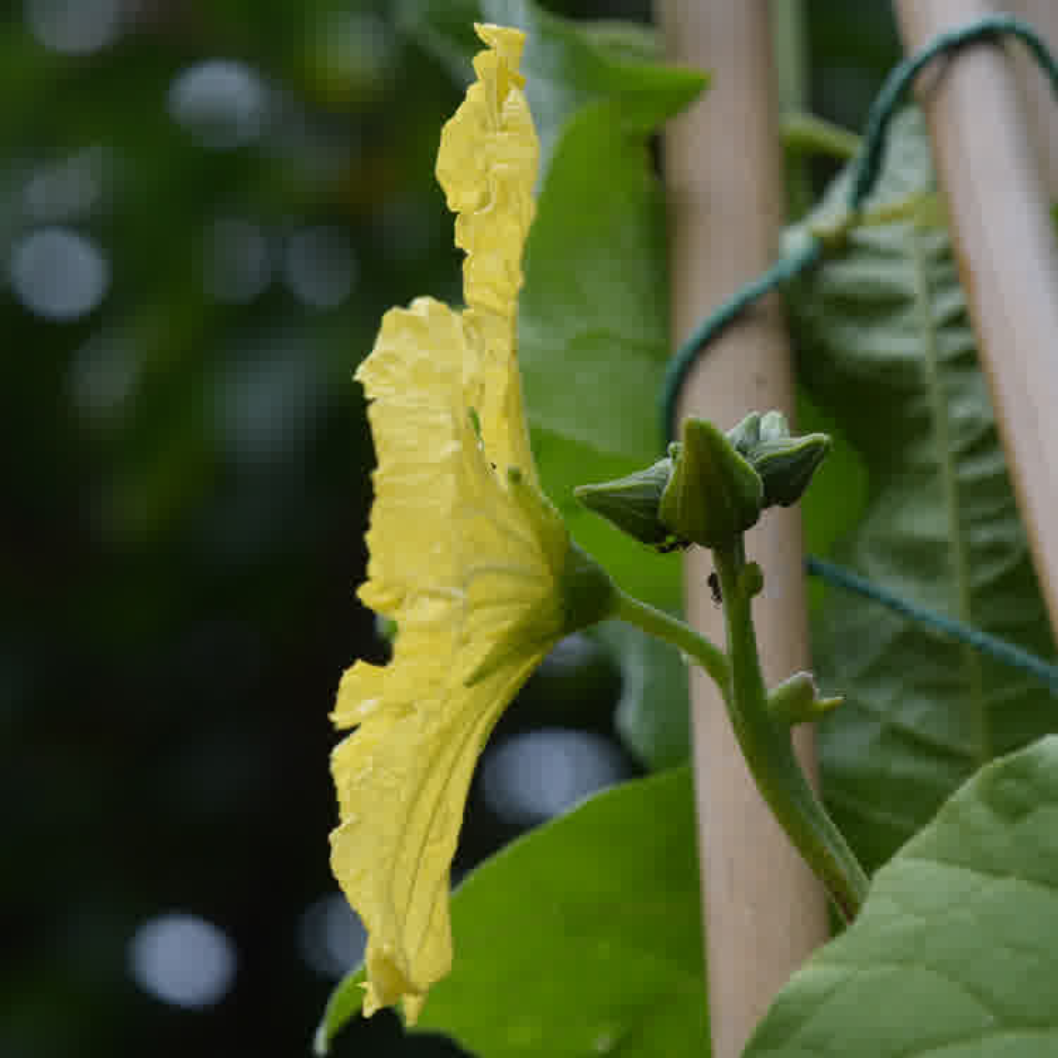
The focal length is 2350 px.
- Find the depth of the green stem seen at x=777, y=745. I need it in meters.
- 0.212 metres
- What depth would a depth sensor at the camera report for the yellow luffa flower? I need it in meters.
- 0.201 metres
- I need to know which of the point at x=707, y=452 and the point at x=670, y=792 is farther from the camera.
- The point at x=670, y=792
- For the log: distance between the green stem seen at x=777, y=745 and the yellow luffa flower seen at x=452, y=555? I need it in meters.
- 0.036 metres
- I want to know how far the point at x=398, y=359 is from the camera. I need it in meters.
- 0.206 metres
